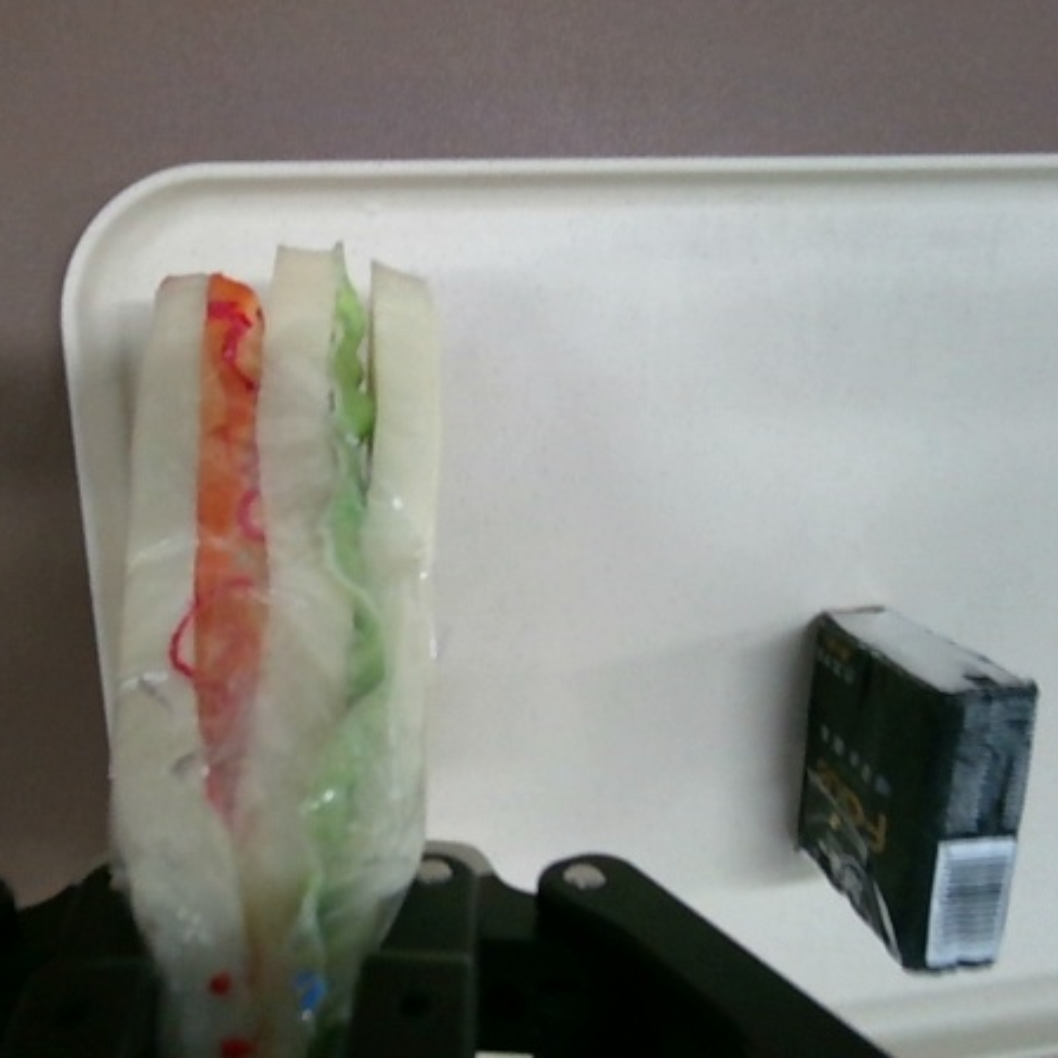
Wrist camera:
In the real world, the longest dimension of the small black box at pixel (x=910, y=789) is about 8 cm.
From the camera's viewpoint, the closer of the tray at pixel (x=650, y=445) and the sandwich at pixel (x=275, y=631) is the sandwich.
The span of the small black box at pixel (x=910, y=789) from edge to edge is 5 cm.
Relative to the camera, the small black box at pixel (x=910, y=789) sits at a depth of 21 cm.
